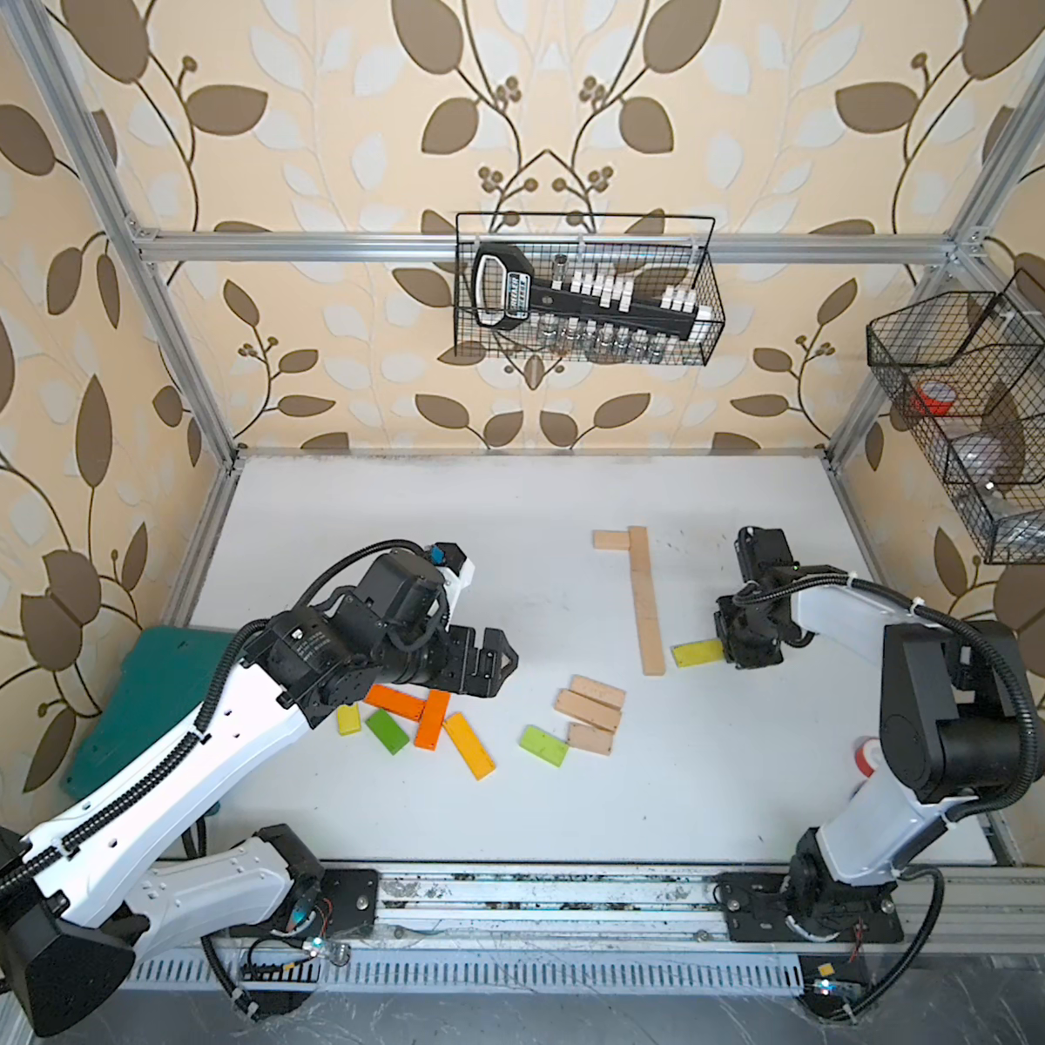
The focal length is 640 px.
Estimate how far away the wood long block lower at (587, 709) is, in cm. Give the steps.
Actual size ~ 9.2 cm
Opposite edges: (556, 698), (618, 720)
Size in pixels = sqrt((618 - 556)**2 + (720 - 698)**2) = 66 px
Depth = focal length * actual size / size in pixels = 640 * 9.2 / 66 = 89.2 cm
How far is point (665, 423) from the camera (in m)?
1.205
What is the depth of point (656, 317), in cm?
83.9
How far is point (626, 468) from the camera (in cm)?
121.5
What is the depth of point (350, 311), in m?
1.035
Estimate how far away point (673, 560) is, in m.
1.077
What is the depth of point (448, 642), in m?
0.632
